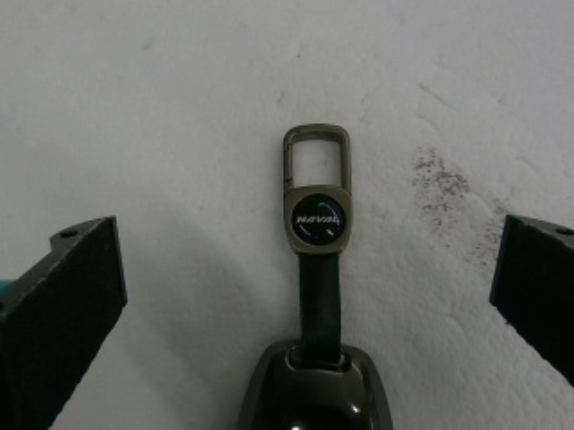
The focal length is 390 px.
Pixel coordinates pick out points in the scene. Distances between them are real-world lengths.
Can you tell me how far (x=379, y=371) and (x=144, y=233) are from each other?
0.272 feet

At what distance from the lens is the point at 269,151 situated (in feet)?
0.425

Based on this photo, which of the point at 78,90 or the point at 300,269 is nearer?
the point at 300,269

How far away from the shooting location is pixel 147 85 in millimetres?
135

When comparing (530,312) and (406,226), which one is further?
(406,226)

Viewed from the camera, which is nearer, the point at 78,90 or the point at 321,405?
the point at 321,405

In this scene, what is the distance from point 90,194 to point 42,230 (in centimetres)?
2.0

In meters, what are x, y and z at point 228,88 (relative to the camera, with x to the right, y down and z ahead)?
(-0.020, -0.044, 0.135)

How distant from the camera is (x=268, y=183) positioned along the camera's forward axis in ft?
0.417

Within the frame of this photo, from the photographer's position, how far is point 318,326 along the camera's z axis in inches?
4.15

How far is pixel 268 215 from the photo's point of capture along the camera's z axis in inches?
4.91

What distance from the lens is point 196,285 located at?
12.0 centimetres

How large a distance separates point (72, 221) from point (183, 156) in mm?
43

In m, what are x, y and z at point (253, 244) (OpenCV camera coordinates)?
(-0.011, 0.009, 0.123)

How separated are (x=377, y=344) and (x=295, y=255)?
36 mm

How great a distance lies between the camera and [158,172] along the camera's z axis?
12.8cm

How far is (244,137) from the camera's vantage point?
0.429 feet

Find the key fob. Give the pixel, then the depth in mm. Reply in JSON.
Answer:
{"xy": [313, 396], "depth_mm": 95}
